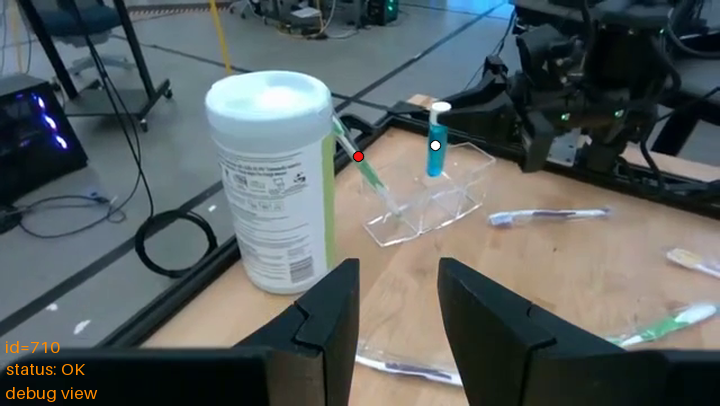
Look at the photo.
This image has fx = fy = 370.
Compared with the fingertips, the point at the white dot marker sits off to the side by 7.5 cm to the right.
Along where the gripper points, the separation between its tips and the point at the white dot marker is 33.7 cm.
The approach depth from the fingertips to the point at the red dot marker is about 32.1 cm.
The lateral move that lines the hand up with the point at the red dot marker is 1.7 cm to the left.
